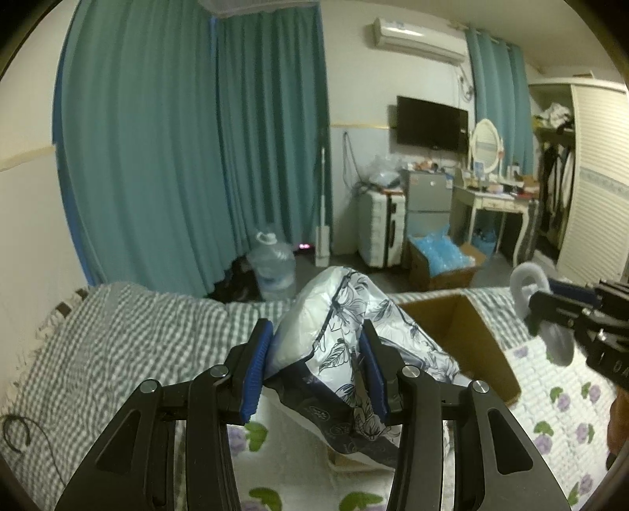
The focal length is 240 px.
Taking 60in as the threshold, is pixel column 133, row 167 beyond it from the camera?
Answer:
No.
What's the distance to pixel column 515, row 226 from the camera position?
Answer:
68.8in.
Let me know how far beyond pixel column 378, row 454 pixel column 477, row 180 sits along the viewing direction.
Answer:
62.1in.
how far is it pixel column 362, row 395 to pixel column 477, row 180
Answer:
88.9in.
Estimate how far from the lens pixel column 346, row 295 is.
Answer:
4.9in.
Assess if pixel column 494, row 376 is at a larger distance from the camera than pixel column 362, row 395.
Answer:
Yes.
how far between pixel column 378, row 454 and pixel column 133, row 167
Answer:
47.3in.
